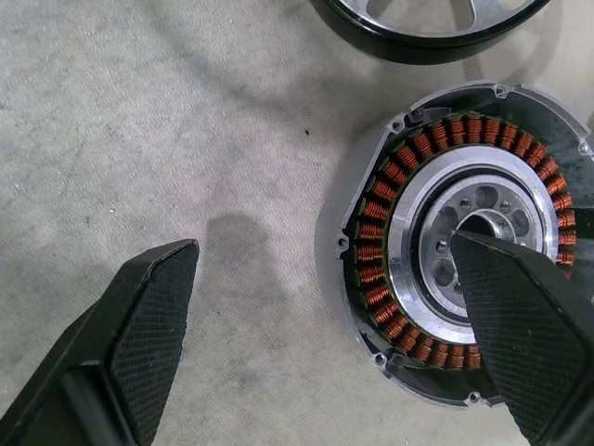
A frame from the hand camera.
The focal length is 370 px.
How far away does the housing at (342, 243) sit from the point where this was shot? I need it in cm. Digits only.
10.4
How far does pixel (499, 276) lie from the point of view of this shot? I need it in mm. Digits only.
79
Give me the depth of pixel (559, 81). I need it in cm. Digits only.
14.2
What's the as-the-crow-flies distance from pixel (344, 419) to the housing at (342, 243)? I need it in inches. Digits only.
2.6
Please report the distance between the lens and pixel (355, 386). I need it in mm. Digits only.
127
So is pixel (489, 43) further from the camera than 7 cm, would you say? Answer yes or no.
yes
